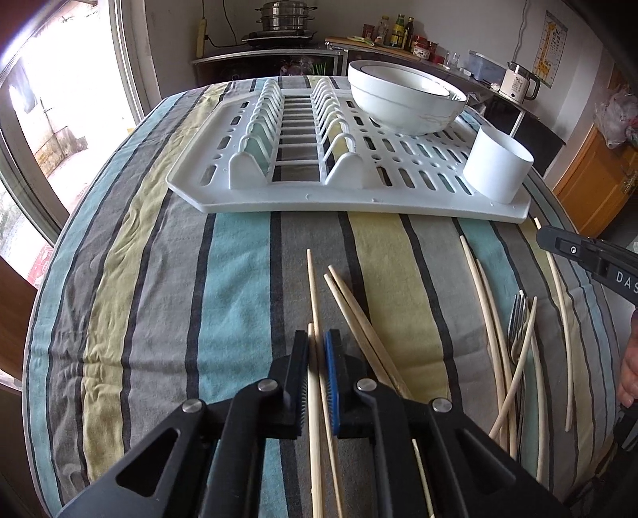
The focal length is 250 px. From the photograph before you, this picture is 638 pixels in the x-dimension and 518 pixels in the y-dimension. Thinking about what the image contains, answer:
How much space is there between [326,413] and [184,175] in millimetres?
215

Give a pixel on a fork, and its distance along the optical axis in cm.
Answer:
[517, 323], 14.1 cm

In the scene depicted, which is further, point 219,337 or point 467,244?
point 467,244

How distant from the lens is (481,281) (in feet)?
0.514

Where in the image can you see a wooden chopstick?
[312,383]

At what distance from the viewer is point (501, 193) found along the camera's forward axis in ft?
0.618

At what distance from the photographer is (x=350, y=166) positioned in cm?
17.2

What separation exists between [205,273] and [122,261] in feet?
0.273

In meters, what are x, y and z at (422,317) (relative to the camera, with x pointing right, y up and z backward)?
(0.069, -0.028, -0.145)

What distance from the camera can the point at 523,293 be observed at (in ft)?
0.510

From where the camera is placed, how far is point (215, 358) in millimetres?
126

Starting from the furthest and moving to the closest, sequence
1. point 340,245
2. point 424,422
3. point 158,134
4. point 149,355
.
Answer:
point 158,134 → point 340,245 → point 149,355 → point 424,422

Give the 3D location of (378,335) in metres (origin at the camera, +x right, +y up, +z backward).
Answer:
(0.037, -0.036, -0.138)

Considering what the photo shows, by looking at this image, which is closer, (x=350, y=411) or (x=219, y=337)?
(x=350, y=411)

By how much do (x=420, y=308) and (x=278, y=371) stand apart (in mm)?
104

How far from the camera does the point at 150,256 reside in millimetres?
156

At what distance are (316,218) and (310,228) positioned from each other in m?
0.011

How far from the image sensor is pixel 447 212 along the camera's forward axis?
0.581 feet

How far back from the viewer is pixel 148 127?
0.284 m
